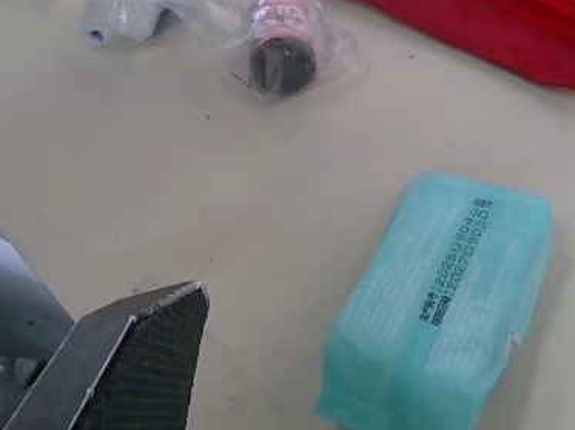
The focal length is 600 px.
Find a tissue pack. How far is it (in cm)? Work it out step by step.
Location: (446, 318)
Endpoints: (364, 271), (514, 351)
Span in pixels = √((514 - 364)² + (351 - 271)²) = 170 px
Physical span ≈ 4.6 cm
Depth = focal length · physical span / span in pixels = 600 · 4.6 / 170 = 16.2 cm
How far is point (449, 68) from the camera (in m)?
0.253
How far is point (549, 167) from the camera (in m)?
0.218
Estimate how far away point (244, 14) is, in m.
0.279
